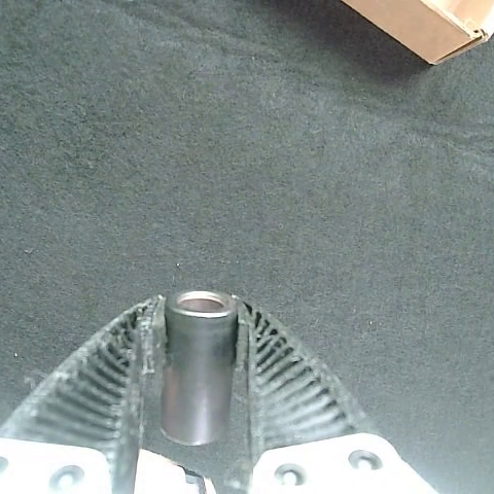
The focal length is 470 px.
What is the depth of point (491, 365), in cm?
25.8
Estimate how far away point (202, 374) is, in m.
0.122
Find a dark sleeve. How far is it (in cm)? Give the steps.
Pixel: (197, 376)
Opposite edges: (197, 445), (202, 292)
Size in the image = sqrt((202 - 197)**2 + (445 - 292)**2) = 153 px
Physical size ~ 4.1 cm
Distance from the camera = focal length * physical size / size in the image = 470 * 4.1 / 153 = 12.6 cm
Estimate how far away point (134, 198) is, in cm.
23.9
